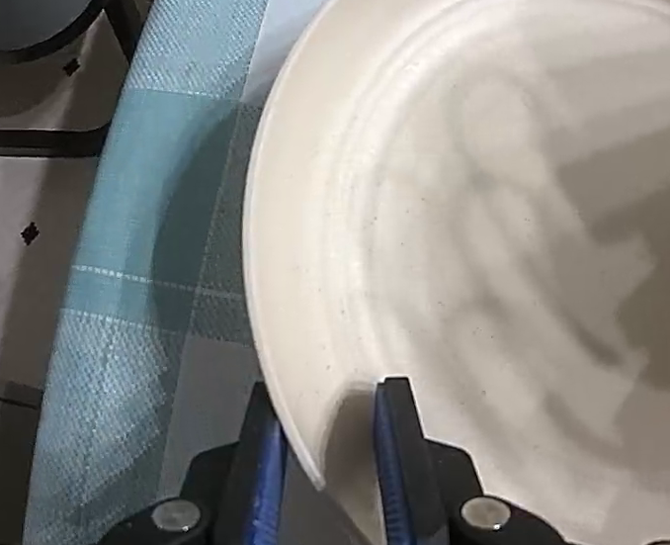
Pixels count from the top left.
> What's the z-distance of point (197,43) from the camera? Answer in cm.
19.3
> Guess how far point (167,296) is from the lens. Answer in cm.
16.8
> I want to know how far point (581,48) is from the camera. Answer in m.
0.157
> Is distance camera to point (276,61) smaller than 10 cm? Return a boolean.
False
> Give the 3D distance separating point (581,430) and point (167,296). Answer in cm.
11.6
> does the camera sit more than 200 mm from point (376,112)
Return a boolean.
False
